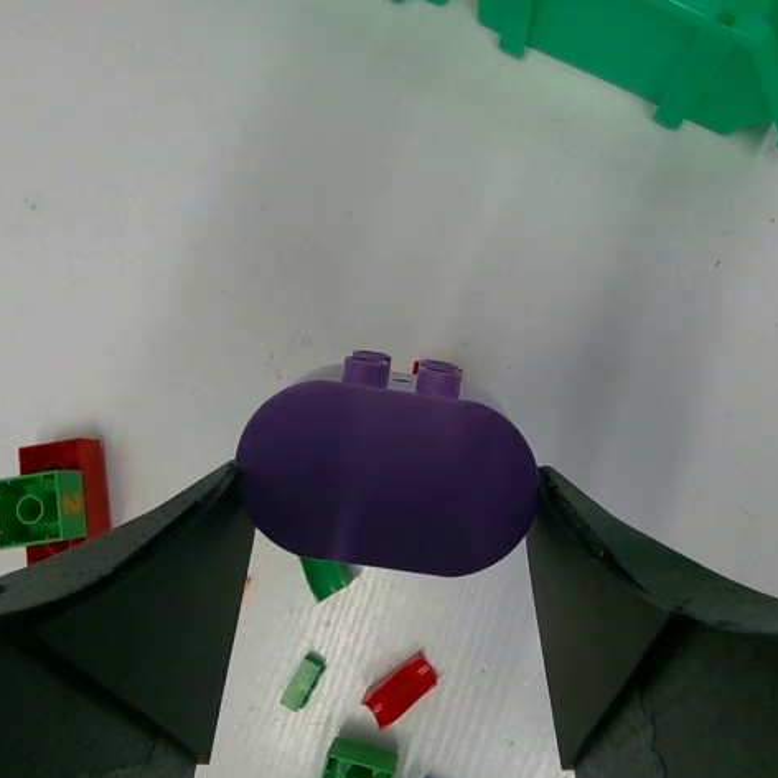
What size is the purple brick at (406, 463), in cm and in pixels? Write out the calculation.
Actual size: about 6.2 cm
Endpoints: (239, 440), (538, 482)
Size in the image = sqrt((538 - 239)^2 + (482 - 440)^2) = 302 px
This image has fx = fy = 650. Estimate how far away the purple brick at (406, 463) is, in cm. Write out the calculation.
Depth = focal length * actual size / size in the image = 650 * 6.2 / 302 = 13.3 cm
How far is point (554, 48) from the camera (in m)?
0.329
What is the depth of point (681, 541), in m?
0.307
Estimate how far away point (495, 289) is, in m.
0.327
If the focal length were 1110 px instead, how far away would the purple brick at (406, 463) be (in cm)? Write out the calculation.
Depth = focal length * actual size / size in the image = 1110 * 6.2 / 302 = 22.8 cm
